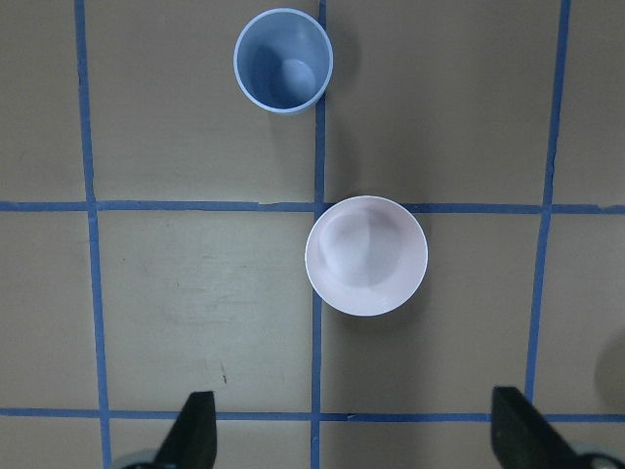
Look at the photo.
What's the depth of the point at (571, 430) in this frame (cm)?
51.8
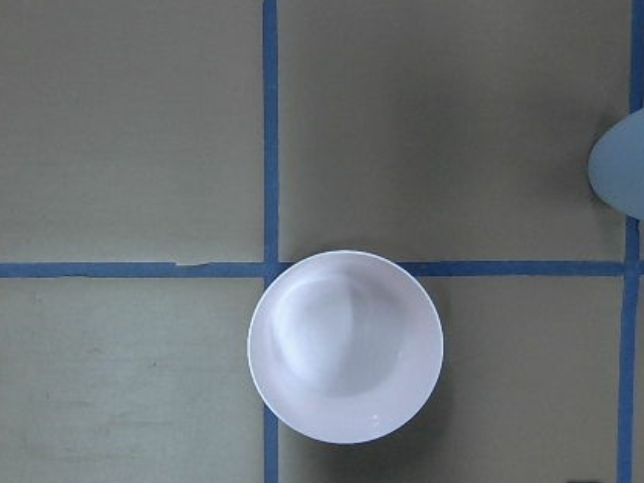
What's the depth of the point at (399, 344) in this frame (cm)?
47.3
